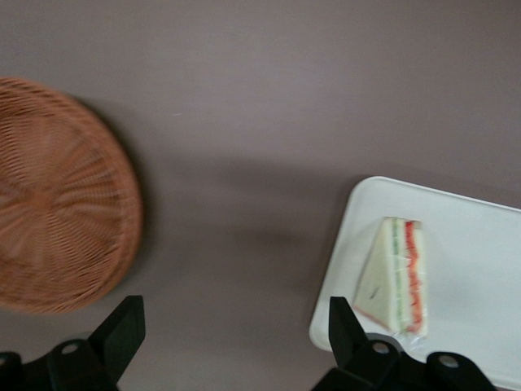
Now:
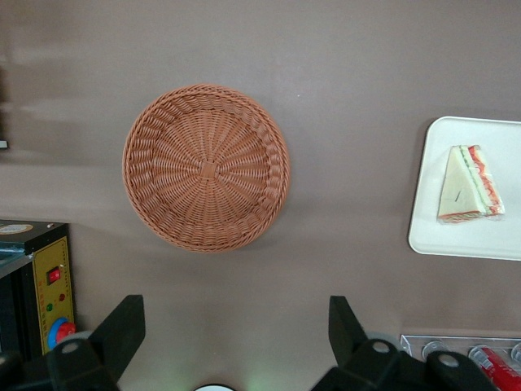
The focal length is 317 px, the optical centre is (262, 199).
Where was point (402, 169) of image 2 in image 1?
[313, 236]
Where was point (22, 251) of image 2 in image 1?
out of view
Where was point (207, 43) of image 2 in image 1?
[48, 17]
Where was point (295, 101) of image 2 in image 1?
[172, 121]
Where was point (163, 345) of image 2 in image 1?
out of view
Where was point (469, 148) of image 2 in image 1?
[406, 224]
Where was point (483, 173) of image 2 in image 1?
[414, 269]
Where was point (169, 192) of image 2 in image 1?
out of view
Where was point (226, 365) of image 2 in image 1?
out of view
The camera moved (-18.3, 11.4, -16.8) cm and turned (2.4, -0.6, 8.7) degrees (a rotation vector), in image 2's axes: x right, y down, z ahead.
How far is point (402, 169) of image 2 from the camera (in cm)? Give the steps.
Match in image 1: (313, 236)
Lens distortion: small
Corrected for the turn = (313, 236) rotated by (-2.4, 0.6, -8.7) degrees = (323, 241)
Disparity in x = 323 − 402 = -79 px
Pixels from centre = 323 − 262 = 61 px
Depth = (focal length × move right − pixels from centre × move ahead) / disparity = (317 × (-18.3) − 61 × (-16.8)) / (-79) = (-5801.1 − (-1024.8)) / (-79) = -4776.3 / (-79) = 60.5 cm
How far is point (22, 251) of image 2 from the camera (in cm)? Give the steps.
Match in image 1: out of view, so can't triangulate
Depth ≈ 51.3 cm
